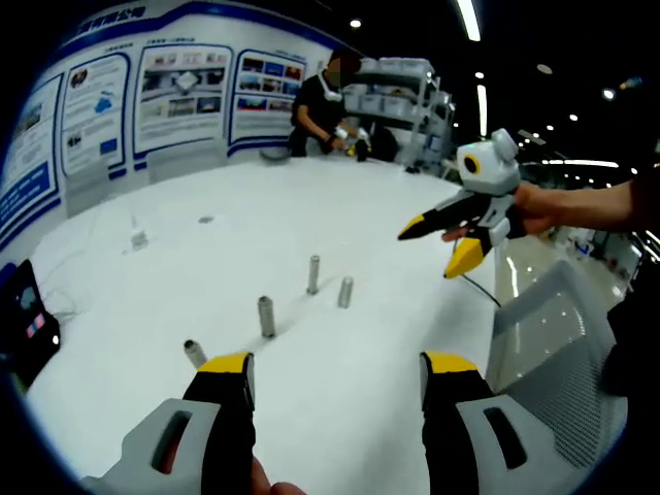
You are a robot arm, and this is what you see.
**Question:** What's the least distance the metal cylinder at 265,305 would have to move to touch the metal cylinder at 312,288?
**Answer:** 8.1 cm.

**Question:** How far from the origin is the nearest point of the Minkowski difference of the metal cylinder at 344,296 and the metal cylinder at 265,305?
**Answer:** 9.3 cm.

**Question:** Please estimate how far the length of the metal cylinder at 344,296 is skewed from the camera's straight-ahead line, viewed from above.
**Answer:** 4 deg.

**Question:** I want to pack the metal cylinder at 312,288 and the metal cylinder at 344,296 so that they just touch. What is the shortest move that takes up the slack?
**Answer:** 2.8 cm.

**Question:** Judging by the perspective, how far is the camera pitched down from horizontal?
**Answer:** 31 deg.

